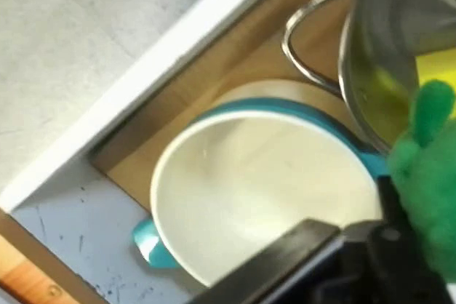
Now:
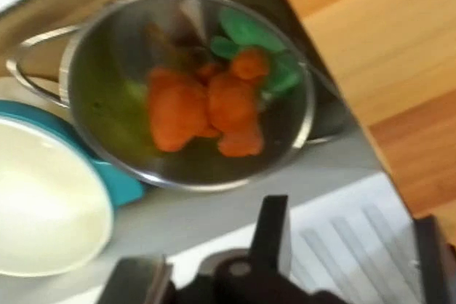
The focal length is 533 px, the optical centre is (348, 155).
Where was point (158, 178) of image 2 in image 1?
hidden
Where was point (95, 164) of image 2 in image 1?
[361, 156]
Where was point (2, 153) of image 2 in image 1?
[240, 177]
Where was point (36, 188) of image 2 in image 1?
[274, 213]
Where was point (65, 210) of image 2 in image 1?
hidden
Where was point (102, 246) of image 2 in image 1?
hidden
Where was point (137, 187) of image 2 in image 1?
hidden
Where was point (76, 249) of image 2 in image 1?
hidden
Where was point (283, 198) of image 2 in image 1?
moved
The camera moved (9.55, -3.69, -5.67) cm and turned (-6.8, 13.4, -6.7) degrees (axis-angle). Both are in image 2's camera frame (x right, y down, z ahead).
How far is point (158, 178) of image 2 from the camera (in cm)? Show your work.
In image 1: hidden, so can't triangulate
Depth by eye: about 31.6 cm
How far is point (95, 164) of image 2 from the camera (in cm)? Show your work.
In image 1: (361, 156)
Lens distortion: small
With the camera's turn undone = (361, 156) rotated by (6.8, -13.4, 6.7) degrees = (238, 86)
Disparity in x = 238 - 95 = 143 px
Pixels from centre = 238 - 348 = -110 px
Depth = (focal length * move right - pixels from centre * move ahead) / disparity = (533 * 9.55 - (-110) * (-5.67)) / 143 = (5090.15 - 623.7) / 143 = 4466.45 / 143 = 31.2 cm
